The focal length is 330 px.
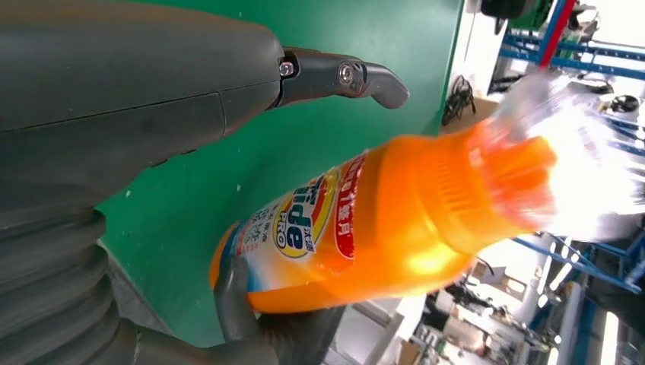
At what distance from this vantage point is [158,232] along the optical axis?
0.304 meters
